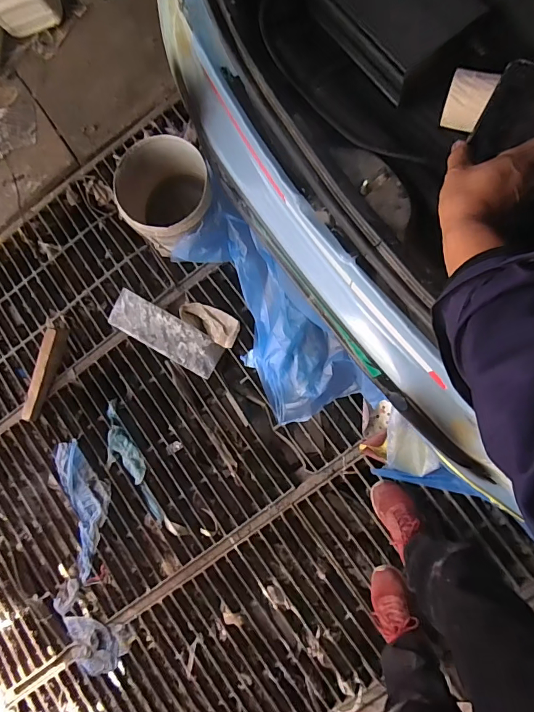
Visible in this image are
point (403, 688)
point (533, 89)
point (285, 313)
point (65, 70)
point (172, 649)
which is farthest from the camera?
point (65, 70)

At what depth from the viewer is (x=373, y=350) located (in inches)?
27.96

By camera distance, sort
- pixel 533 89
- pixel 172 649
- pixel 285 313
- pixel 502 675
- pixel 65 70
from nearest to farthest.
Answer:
pixel 533 89 < pixel 502 675 < pixel 285 313 < pixel 172 649 < pixel 65 70

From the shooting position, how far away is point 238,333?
4.274ft

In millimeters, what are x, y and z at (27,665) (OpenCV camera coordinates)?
(-767, 990, 1357)

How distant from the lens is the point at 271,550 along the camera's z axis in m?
1.25

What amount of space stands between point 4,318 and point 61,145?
2.090ft

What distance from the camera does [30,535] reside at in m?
1.40

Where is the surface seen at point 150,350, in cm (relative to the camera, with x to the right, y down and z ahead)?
(-37.6, -1.9, 136.3)

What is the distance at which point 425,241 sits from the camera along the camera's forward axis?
1.843ft

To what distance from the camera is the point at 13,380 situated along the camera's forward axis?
144.7 centimetres

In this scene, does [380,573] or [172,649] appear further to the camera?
[172,649]

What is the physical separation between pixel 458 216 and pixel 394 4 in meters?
0.32

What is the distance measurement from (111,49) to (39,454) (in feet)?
4.59

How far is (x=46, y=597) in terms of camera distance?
135.6 centimetres

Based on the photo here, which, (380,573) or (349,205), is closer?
(349,205)

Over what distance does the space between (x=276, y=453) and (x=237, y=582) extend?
1.351 feet

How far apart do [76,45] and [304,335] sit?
4.389 feet

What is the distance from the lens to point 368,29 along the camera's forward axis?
0.56 m

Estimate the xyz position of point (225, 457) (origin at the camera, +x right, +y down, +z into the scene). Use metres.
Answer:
(-0.129, 0.314, 1.312)

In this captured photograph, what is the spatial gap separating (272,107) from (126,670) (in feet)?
5.10

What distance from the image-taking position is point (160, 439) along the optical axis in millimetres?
1339
